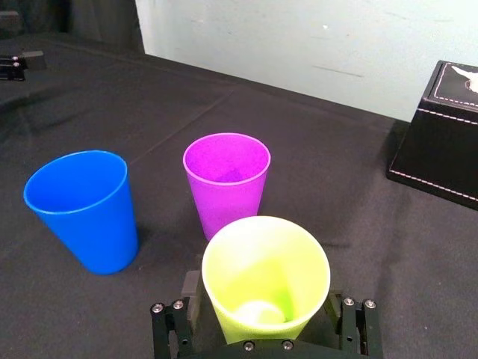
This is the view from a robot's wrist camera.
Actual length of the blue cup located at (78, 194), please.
9.1cm
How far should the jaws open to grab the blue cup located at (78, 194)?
6.0cm
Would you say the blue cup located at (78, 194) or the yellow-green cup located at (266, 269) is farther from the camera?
the blue cup
